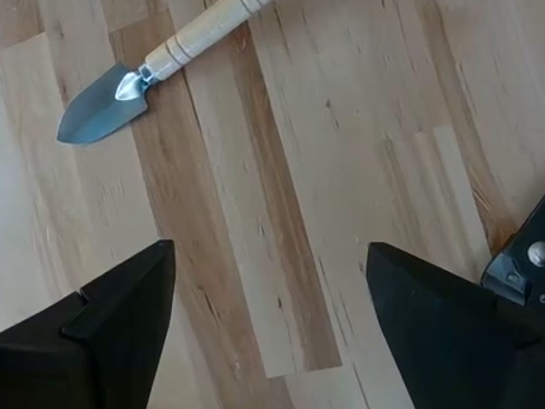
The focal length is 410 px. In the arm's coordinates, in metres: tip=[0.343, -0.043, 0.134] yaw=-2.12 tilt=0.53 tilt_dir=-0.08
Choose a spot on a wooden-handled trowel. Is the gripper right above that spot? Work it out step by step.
Wooden-handled trowel: at (167, 51)
Spot straight below the gripper: (310, 255)
Error right in the picture ~ -0.076 m
Error up in the picture ~ 0.117 m
Picture right, in the arm's axes = (cos(yaw), sin(yaw)) = (cos(-2.12), sin(-2.12)) = (-0.522, -0.853)
Picture up, in the arm's axes = (-sin(yaw), cos(yaw)) = (0.853, -0.522)
Move = error right * picture right + error up * picture up = -0.076 * (-0.522, -0.853) + 0.117 * (0.853, -0.522) = (0.139, 0.004) m
Goal = tip + move = (0.343, -0.043) + (0.139, 0.004) = (0.482, -0.039) m
Distance to move = sqrt(0.139**2 + 0.004**2) = 0.139 m
Lined up (within 0.02 m)? 0.139 >= 0.02, so no
